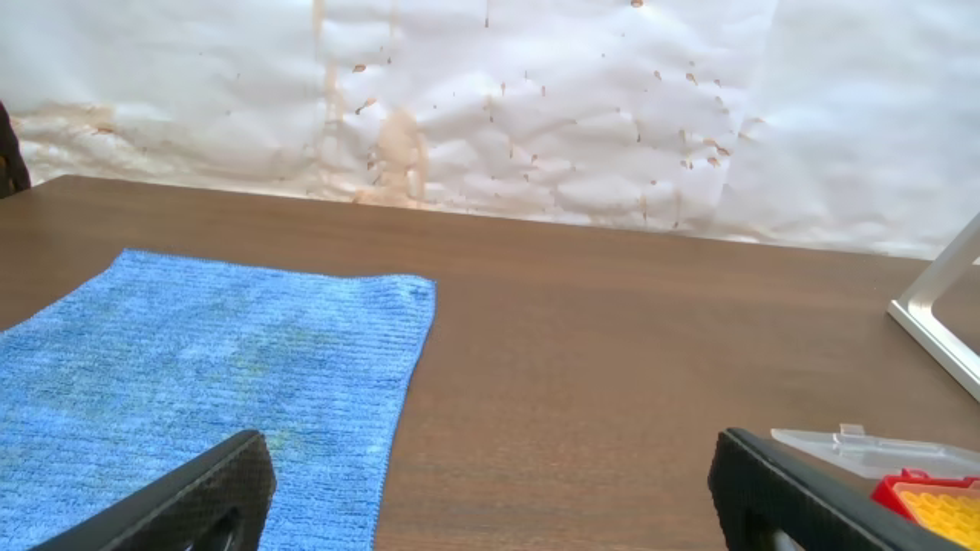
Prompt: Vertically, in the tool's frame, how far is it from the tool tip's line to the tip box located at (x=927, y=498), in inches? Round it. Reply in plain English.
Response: Nudge it 5 in down.

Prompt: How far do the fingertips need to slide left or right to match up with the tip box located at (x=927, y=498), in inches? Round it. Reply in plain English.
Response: That's 8 in right.

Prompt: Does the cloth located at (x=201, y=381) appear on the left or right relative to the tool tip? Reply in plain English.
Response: That's left.

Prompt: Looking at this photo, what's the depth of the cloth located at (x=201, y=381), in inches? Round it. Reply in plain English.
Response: 13 in from the camera.

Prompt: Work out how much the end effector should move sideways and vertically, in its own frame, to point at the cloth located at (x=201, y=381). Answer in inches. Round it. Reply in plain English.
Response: The gripper should go 8 in left and 5 in down.

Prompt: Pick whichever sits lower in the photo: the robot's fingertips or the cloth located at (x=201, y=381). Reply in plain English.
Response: In the photo, the robot's fingertips appear lower than the cloth located at (x=201, y=381).

